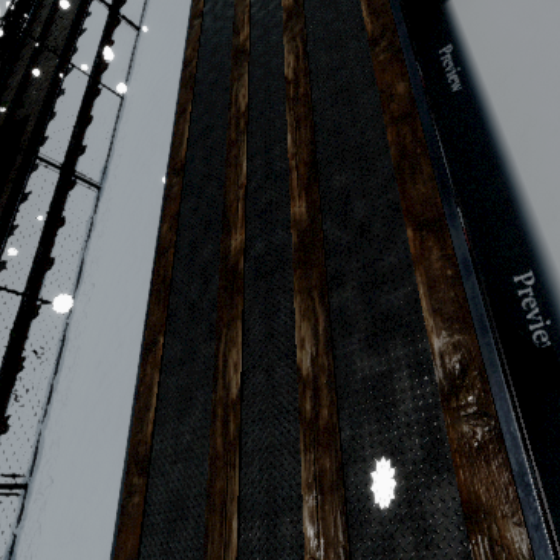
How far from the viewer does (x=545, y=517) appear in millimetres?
1502

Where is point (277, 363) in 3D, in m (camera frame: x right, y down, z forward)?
(0.00, 0.38, 2.40)

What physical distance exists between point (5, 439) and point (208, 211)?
4969 mm

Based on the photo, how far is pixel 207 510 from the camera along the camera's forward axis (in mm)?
2379

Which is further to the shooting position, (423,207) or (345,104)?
(345,104)

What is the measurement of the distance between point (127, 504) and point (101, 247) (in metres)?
5.04

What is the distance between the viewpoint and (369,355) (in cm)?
206

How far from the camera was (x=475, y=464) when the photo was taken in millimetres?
1628

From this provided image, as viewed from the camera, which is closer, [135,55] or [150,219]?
[150,219]

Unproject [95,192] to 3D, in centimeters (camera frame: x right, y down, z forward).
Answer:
(-283, -142, 788)

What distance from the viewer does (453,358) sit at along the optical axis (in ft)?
5.86

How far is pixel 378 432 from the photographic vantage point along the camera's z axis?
75.8 inches

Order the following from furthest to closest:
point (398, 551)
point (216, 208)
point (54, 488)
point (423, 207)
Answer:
point (54, 488) → point (216, 208) → point (423, 207) → point (398, 551)

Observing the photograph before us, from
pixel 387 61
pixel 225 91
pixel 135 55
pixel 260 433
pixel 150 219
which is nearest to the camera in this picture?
pixel 260 433

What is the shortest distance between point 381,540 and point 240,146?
7.95 feet

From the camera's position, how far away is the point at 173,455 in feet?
8.80

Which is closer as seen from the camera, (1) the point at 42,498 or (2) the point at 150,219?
(1) the point at 42,498

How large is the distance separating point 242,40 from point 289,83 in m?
1.01

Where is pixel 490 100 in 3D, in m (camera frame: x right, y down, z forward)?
(1.83, -1.57, 3.92)

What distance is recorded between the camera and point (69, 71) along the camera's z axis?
1180cm

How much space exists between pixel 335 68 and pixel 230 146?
3.02 ft

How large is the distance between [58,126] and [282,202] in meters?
9.55

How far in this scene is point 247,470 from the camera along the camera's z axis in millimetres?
2315
